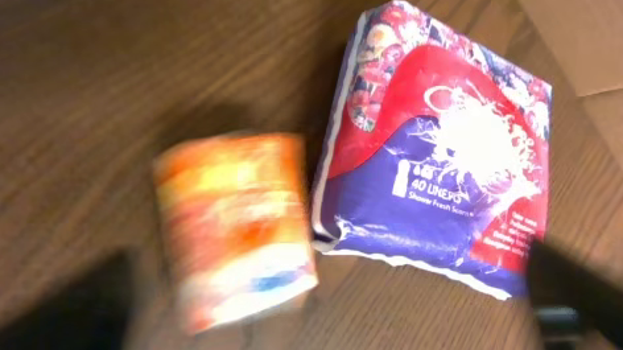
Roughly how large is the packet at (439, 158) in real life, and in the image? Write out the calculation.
True size ≈ 11.9 cm
Edges: (412, 264), (471, 41)
Size in pixels = √((471 − 412)² + (264 − 41)²) = 231 px
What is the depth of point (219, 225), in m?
0.16
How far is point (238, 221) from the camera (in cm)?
16.2
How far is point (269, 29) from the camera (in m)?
0.24
